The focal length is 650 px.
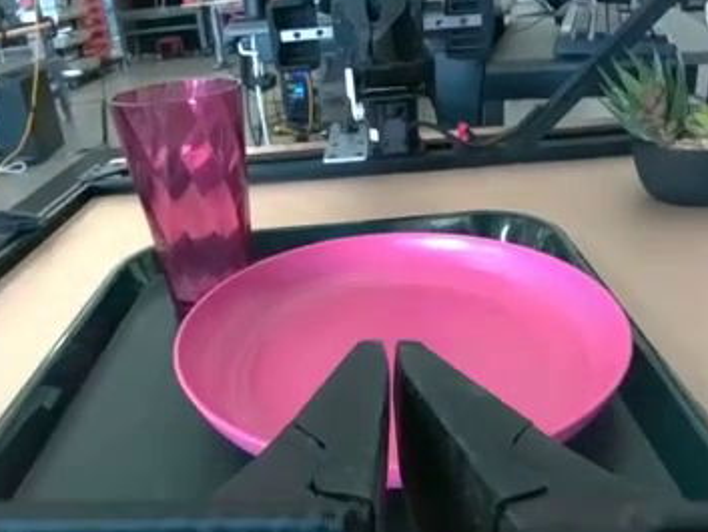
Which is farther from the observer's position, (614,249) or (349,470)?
(614,249)

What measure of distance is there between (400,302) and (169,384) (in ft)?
0.525

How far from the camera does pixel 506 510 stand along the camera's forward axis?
0.058 metres

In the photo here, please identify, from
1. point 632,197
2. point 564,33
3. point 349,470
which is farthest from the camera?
point 564,33

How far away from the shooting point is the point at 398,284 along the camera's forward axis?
462 millimetres

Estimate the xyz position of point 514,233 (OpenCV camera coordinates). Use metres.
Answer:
(0.131, -0.027, 0.539)

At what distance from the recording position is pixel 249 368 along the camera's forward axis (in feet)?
1.253

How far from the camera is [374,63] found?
0.701 m

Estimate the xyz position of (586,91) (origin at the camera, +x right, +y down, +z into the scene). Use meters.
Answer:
(0.273, -0.206, 0.770)

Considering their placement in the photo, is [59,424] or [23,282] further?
[23,282]

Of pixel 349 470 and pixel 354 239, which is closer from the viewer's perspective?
pixel 349 470

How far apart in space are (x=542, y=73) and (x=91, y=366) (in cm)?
82.9

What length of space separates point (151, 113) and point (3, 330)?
0.219 m

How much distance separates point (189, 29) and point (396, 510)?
187.78 inches

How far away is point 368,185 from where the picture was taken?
72.4 centimetres

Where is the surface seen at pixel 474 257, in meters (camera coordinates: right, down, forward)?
(0.084, -0.006, 0.459)

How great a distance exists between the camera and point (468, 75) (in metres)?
1.033

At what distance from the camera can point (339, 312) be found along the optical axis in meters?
0.435

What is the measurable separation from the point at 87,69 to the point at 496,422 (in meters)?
4.862

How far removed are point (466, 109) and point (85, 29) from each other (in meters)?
4.034

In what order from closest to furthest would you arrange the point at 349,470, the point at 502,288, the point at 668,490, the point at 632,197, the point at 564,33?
the point at 349,470
the point at 668,490
the point at 502,288
the point at 632,197
the point at 564,33

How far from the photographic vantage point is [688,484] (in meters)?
0.300

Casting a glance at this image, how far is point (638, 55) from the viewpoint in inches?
33.20
